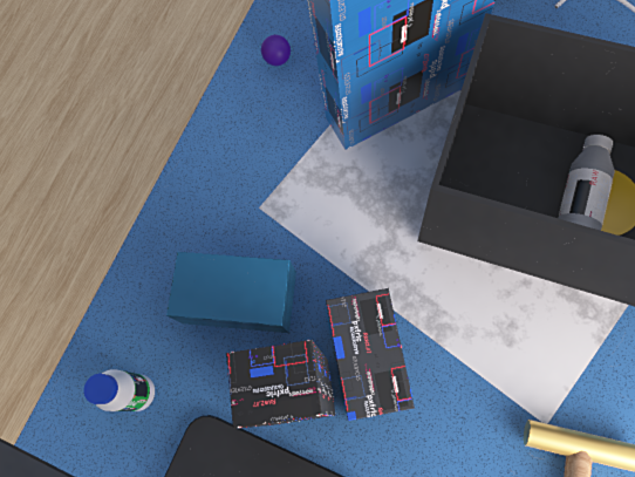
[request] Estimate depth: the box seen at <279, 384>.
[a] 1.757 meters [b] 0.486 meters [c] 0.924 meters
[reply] [b] 0.486 meters
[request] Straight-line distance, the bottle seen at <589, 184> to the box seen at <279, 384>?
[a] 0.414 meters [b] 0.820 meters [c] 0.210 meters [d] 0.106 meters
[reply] [a] 0.414 meters
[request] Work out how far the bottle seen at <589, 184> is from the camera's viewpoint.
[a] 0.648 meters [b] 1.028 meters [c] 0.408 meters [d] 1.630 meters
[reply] [a] 0.648 meters
